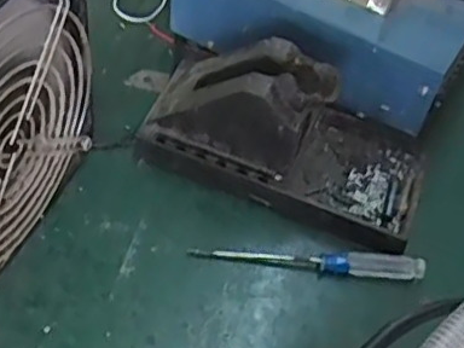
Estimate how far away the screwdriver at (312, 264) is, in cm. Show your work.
Opposite edges: (188, 250), (426, 270)
Actual span parallel to the image plane ≈ 12.5 cm
Apparent span = √((426 - 188)² + (270 - 250)²) = 239 px
Focal length ≈ 690 px
Distance from the camera = focal length · actual span / apparent span = 690 · 12.5 / 239 = 36.1 cm
